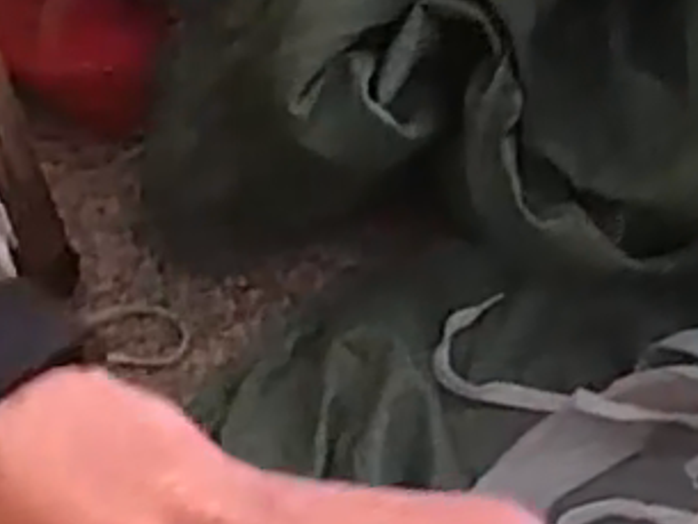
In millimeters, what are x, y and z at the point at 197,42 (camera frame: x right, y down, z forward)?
(-107, -156, 947)

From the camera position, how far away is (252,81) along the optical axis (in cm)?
89.4

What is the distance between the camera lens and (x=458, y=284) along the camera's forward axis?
90.8 cm

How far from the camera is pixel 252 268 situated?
0.961 meters

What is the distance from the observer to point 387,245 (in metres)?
0.923

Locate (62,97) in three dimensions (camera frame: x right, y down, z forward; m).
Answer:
(-0.221, -0.128, 1.043)

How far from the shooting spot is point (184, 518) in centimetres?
26.9

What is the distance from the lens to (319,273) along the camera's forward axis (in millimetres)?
939

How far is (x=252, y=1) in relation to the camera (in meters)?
0.870

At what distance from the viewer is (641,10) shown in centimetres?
79.9

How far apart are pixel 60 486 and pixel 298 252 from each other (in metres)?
0.691

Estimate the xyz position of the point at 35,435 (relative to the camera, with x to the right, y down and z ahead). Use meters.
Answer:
(-0.061, 0.033, 0.271)

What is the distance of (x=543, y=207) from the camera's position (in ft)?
2.740
